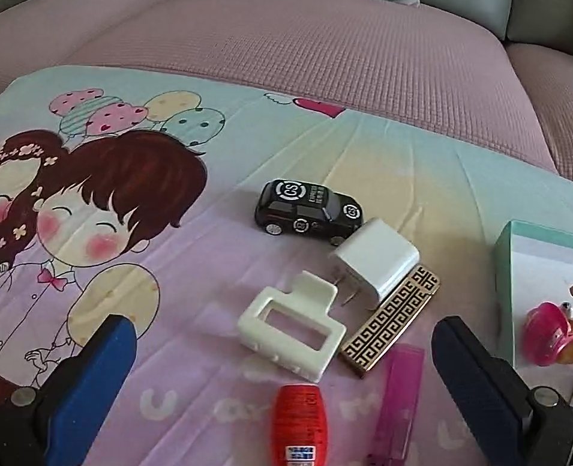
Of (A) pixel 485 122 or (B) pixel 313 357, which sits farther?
(A) pixel 485 122

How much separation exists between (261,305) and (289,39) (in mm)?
413

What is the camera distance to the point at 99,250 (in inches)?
9.27

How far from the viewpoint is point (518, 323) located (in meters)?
0.20

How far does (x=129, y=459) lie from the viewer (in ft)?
0.51

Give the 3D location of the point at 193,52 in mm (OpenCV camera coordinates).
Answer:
(-127, -244, 448)

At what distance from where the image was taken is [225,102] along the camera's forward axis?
1.148 ft

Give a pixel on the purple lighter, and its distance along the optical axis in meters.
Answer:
[395,410], 0.174 meters

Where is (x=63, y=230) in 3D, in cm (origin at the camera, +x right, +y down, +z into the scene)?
(-16.8, 0.0, 24.2)

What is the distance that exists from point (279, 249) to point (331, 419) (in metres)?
0.11

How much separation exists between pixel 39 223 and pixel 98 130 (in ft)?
0.38

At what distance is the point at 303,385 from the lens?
0.17 meters

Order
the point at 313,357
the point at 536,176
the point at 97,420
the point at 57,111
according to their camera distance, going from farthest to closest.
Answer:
the point at 57,111, the point at 536,176, the point at 313,357, the point at 97,420

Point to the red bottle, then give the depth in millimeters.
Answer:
(299, 440), 156 millimeters

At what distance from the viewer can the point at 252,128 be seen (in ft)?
1.05

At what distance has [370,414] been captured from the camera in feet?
0.59

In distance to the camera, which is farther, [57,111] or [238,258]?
[57,111]

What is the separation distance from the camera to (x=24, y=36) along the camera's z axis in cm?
58.4

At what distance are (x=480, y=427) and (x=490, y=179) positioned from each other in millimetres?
270
